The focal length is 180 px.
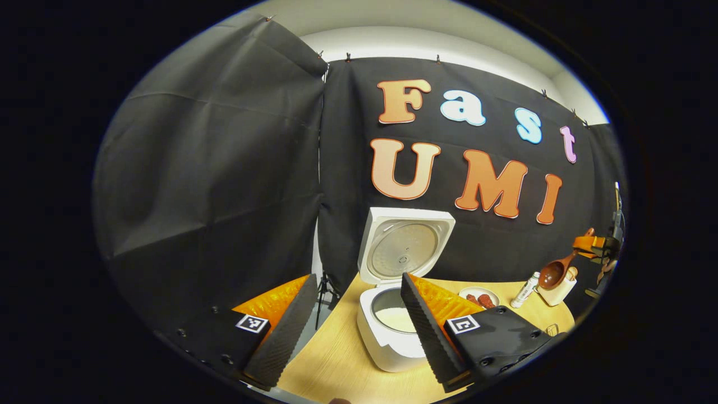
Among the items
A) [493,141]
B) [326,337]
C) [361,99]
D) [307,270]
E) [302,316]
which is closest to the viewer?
[302,316]

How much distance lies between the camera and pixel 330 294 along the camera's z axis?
120.1 centimetres

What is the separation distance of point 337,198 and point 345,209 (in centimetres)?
7.7

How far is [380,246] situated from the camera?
38.9cm

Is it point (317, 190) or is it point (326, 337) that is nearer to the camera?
point (326, 337)

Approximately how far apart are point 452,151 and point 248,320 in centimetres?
88.1

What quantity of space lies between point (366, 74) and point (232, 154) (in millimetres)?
865

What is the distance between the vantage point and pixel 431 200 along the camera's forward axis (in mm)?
778

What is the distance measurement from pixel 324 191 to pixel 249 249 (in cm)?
53.1

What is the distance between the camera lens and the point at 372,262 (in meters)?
0.41

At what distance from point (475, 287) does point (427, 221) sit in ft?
1.80

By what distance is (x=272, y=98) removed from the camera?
52.4 cm

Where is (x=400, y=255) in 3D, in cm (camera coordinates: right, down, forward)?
(10.3, 14.8, 42.6)

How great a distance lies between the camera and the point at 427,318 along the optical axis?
0.08 m

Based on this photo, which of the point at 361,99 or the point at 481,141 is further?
the point at 361,99

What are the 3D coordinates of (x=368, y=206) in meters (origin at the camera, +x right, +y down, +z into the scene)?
(0.043, 0.017, 0.900)

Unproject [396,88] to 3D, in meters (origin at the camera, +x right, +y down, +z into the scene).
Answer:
(0.190, -0.680, 0.736)

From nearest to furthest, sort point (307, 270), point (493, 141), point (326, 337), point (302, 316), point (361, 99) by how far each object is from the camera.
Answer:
point (302, 316) < point (326, 337) < point (493, 141) < point (361, 99) < point (307, 270)

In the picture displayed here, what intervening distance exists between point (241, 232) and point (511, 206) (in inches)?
45.18

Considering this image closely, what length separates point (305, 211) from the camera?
33.98 inches

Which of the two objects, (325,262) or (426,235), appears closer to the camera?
(426,235)

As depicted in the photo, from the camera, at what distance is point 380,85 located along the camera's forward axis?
2.477 ft

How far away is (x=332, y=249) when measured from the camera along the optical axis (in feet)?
3.31
